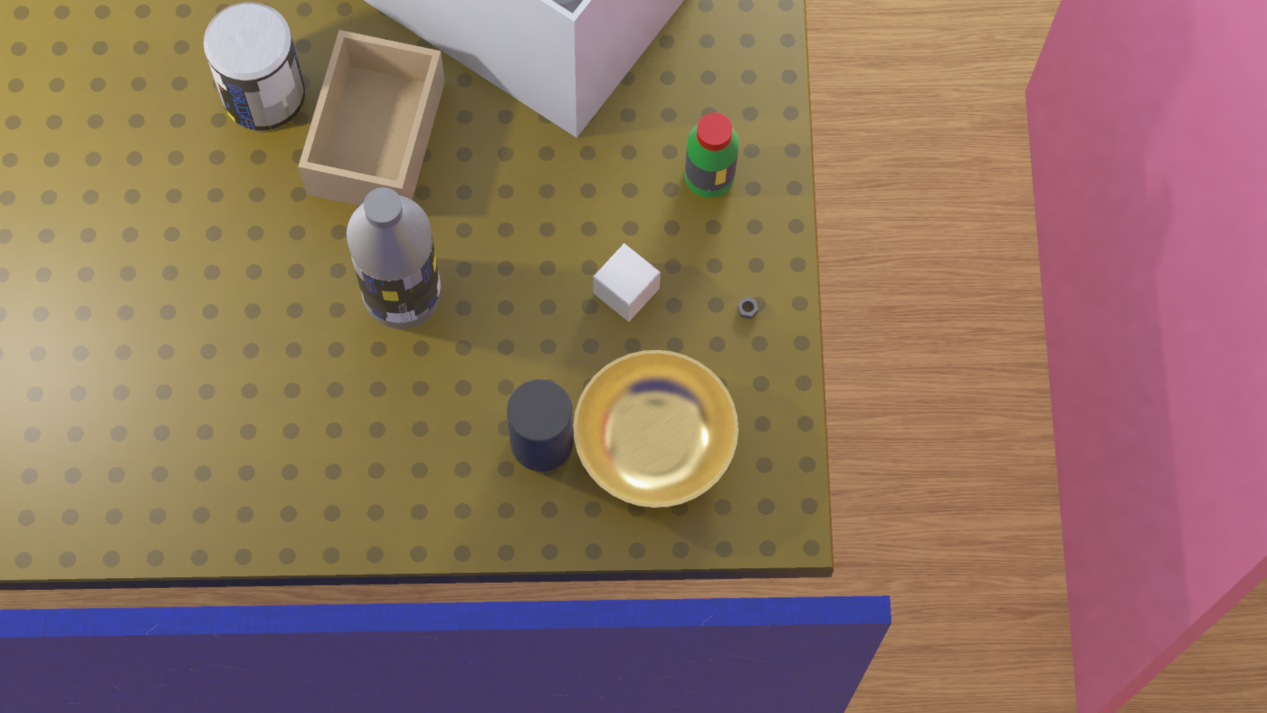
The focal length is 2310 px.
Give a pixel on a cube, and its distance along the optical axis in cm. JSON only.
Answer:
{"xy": [626, 282], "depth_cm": 196.7}

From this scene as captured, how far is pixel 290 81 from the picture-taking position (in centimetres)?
199.9

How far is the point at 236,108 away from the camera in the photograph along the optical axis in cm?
201.5

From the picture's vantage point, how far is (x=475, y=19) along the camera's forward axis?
1973 millimetres

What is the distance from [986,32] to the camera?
2899 millimetres

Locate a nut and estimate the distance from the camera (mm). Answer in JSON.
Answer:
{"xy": [748, 302], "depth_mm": 2002}

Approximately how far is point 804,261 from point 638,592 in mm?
738

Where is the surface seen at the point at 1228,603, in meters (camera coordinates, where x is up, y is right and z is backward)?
(-0.218, 0.523, -2.033)

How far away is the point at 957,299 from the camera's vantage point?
9.115 feet

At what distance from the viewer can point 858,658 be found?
1.75m

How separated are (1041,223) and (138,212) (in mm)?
1194

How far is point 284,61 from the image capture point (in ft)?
6.44

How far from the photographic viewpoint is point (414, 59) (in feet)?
6.66

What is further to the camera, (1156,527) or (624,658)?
(1156,527)

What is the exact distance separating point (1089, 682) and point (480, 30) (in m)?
1.06

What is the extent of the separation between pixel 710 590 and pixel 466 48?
851 mm

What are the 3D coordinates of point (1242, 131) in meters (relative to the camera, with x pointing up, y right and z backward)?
(0.187, 0.507, -1.925)

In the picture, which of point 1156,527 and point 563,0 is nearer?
point 563,0
